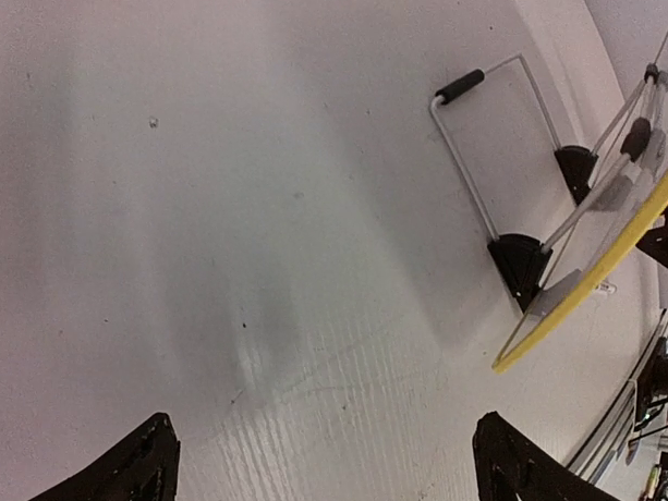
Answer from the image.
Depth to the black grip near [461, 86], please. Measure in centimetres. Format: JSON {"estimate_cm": 22.7}
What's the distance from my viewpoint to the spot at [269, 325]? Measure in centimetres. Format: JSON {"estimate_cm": 15.2}
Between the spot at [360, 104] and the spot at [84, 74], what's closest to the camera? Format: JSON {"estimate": "spot at [84, 74]"}
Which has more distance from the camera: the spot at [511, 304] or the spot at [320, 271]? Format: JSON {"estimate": "spot at [511, 304]"}
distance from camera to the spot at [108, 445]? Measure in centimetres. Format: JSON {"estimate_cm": 11.2}
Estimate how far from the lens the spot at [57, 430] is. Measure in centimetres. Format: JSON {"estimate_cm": 10.3}
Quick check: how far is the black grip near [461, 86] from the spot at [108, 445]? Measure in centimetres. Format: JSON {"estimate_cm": 28.1}
